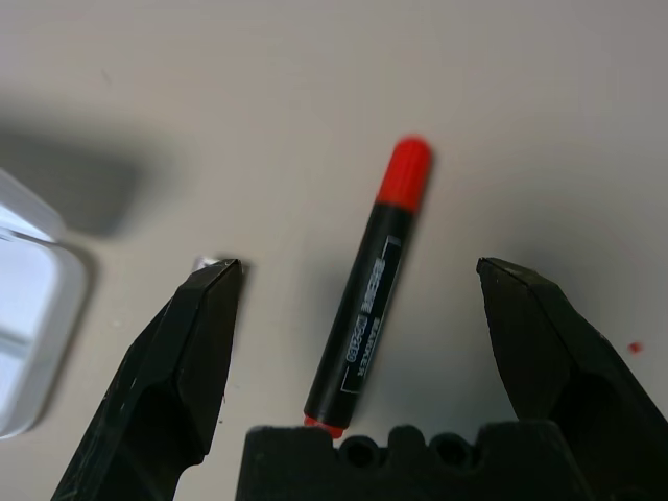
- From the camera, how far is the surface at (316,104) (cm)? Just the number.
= 19.3
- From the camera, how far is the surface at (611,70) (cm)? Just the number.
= 17.7
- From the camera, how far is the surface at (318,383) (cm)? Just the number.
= 16.0
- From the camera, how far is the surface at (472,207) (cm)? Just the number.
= 17.4
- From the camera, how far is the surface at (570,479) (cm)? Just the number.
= 5.5
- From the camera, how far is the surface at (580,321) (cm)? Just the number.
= 8.5
